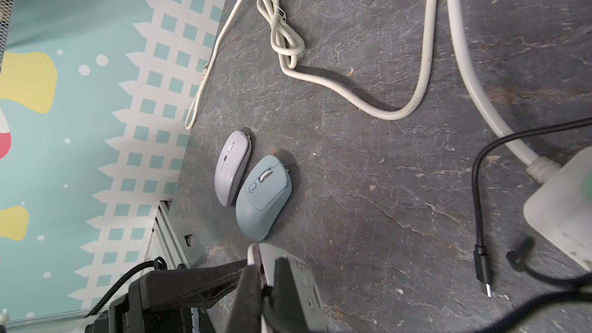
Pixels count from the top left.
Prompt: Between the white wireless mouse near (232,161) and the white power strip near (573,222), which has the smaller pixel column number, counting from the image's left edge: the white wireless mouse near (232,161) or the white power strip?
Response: the white wireless mouse

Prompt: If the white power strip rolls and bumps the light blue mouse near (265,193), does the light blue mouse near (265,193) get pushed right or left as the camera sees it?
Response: left

